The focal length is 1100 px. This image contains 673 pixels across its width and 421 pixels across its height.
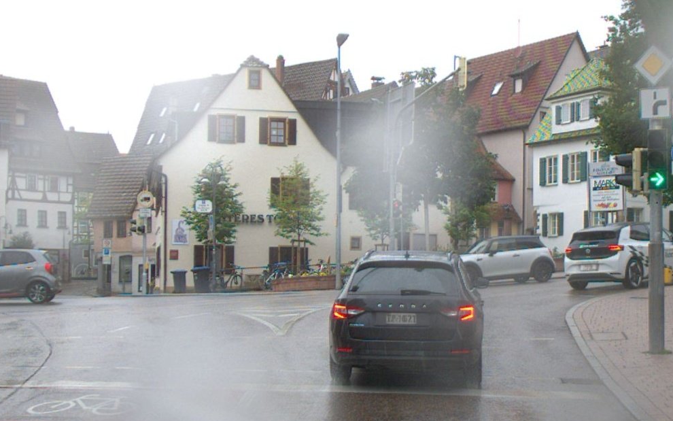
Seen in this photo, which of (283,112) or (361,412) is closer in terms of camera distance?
(361,412)

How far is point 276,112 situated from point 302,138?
5.92ft

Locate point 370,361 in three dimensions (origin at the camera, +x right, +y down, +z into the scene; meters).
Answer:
(0.36, 1.53, 11.59)

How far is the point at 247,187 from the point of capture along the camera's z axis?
5475 cm

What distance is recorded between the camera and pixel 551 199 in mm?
66503

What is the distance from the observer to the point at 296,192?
52.1 m

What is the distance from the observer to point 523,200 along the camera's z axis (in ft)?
248

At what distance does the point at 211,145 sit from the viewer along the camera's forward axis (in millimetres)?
54637

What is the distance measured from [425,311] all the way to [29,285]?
2163 centimetres

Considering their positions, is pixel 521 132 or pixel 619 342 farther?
pixel 521 132

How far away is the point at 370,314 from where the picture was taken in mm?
11690

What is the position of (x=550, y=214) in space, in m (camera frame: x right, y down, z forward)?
(13.09, 0.23, 66.65)

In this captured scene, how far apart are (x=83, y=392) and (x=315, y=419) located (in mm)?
2939

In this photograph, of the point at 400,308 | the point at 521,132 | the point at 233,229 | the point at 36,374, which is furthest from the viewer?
the point at 521,132

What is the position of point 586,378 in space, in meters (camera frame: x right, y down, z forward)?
(3.13, 2.00, 13.54)

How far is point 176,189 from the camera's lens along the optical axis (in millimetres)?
54154

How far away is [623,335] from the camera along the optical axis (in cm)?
1748

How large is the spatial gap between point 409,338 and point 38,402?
3.82 metres

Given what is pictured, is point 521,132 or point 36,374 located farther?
point 521,132

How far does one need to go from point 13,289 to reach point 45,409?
21.4 meters

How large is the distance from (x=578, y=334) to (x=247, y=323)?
634 cm

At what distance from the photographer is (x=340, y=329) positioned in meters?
11.7

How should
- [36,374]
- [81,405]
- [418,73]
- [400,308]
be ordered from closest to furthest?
[81,405] → [400,308] → [36,374] → [418,73]
